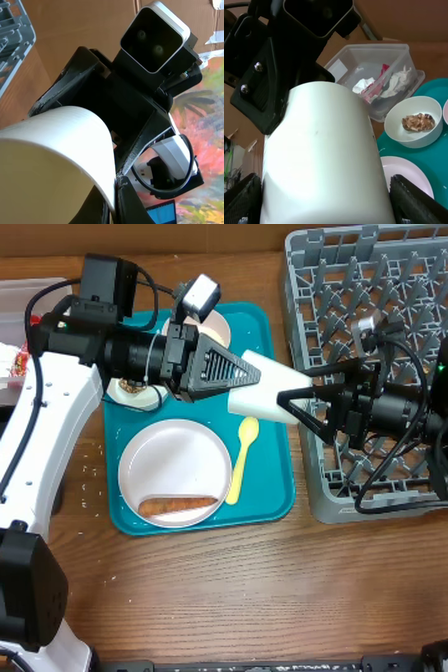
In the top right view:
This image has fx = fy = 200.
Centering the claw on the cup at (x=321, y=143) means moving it 0.1 centimeters to the left and 2.0 centimeters up.
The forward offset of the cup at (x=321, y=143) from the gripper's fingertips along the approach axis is 0.6 centimeters.
